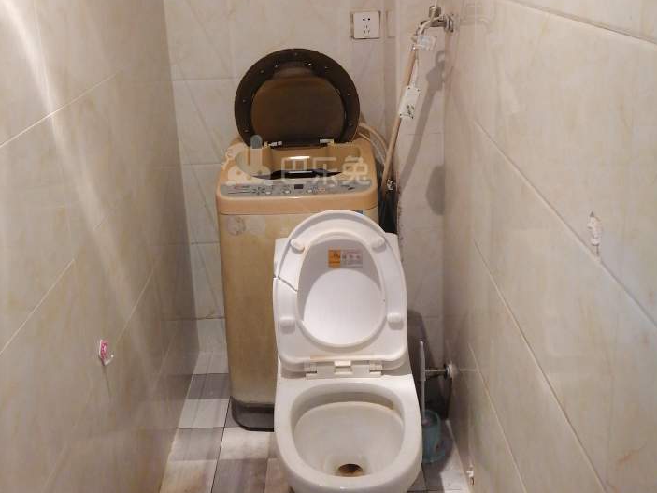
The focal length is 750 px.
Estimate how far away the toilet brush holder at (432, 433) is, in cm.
217.8
